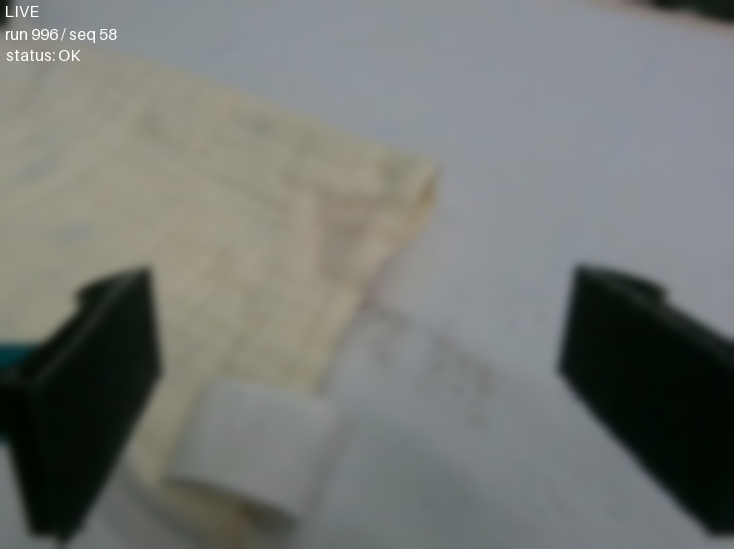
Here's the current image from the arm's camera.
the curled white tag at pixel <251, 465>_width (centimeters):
4
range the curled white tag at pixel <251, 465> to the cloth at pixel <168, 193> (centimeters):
12
